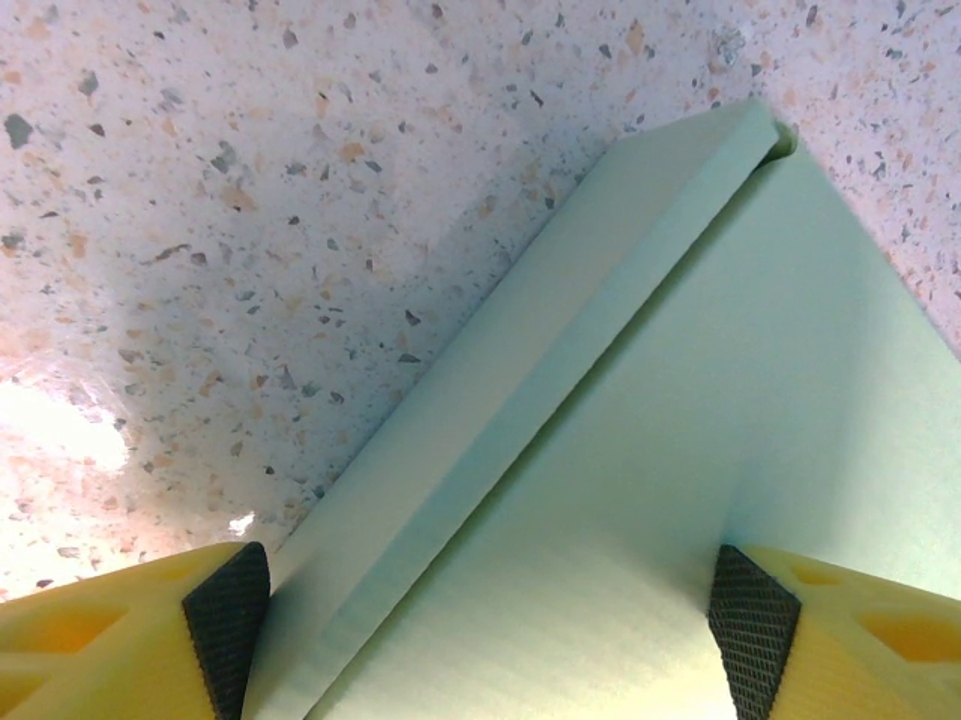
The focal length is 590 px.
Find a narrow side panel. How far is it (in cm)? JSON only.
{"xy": [524, 392], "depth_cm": 7.4}
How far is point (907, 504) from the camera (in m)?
0.100
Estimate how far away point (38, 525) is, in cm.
9.7
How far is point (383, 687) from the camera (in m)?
0.078
